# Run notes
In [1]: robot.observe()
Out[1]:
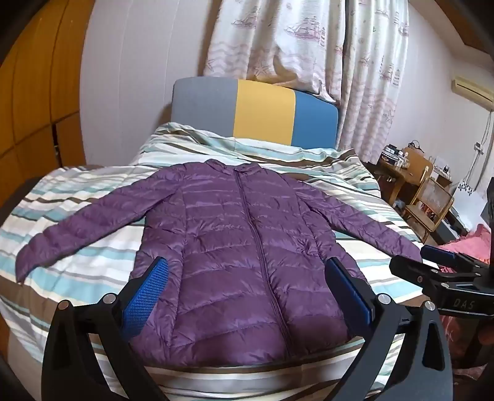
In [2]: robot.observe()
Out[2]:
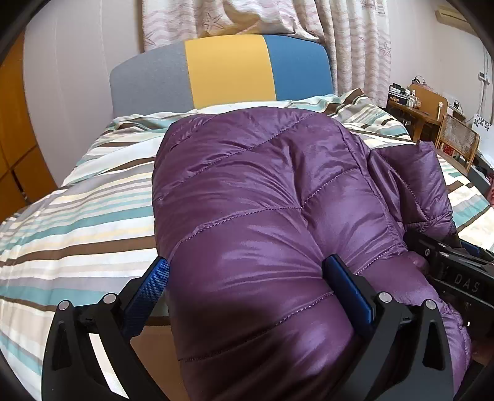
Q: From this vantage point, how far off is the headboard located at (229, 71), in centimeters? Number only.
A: 67.3
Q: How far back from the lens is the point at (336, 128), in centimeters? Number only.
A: 14.8
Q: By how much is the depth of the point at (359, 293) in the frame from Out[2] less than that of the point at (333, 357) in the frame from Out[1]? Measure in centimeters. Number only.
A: 13.7
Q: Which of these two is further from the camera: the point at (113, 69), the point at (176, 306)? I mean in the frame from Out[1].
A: point at (113, 69)
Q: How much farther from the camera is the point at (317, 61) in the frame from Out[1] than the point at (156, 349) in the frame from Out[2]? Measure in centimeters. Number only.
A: 86.6
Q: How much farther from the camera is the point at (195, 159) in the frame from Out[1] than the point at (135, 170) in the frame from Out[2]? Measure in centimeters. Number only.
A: 40.6
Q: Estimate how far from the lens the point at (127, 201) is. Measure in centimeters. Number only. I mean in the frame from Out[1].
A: 38.8
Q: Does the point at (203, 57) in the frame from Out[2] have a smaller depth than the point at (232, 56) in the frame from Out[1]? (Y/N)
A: Y
